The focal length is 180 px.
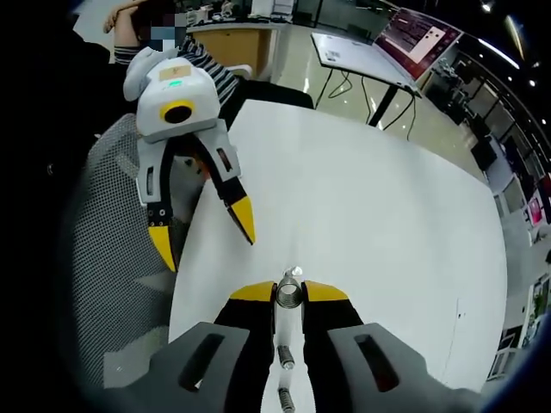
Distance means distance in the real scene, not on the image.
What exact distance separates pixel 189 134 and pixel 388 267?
337 mm

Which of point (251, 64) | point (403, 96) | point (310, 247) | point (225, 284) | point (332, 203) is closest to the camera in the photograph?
point (225, 284)

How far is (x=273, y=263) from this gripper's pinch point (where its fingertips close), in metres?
0.121

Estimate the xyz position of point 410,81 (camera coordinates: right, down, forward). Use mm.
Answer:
(324, -312, 296)

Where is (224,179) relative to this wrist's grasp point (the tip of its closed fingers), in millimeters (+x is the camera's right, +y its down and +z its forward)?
(-60, -85, 43)

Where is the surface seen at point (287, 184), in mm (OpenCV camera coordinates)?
(8, -33, 304)

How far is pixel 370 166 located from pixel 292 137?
0.176 metres

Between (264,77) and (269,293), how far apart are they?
2206 mm

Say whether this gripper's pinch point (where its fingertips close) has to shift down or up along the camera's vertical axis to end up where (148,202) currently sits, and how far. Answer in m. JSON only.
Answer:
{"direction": "up", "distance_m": 0.063}

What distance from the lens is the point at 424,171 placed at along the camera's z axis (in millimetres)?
376

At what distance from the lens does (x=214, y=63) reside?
614 mm

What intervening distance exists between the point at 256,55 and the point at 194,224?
75.08 inches

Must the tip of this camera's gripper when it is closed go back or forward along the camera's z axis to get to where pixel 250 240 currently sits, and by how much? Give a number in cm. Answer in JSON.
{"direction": "forward", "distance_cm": 5.7}

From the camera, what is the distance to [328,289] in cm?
9.3

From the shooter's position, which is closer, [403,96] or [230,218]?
[230,218]

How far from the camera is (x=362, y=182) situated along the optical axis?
12.84 inches

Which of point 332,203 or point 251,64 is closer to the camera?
point 332,203

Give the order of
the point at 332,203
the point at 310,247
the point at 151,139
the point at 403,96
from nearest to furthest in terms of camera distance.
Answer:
the point at 151,139 → the point at 310,247 → the point at 332,203 → the point at 403,96

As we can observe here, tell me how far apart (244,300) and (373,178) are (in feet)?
1.114

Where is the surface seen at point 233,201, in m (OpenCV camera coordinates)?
(-0.047, -0.002, 0.172)

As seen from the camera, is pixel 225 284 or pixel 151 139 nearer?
pixel 151 139

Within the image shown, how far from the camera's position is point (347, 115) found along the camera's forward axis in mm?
1525

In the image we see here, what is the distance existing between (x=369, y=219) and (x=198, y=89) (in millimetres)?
304

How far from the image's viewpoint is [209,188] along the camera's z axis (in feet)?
0.935

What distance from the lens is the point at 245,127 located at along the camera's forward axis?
1.171ft

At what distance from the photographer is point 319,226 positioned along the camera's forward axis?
0.276 metres

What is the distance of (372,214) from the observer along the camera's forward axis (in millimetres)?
297
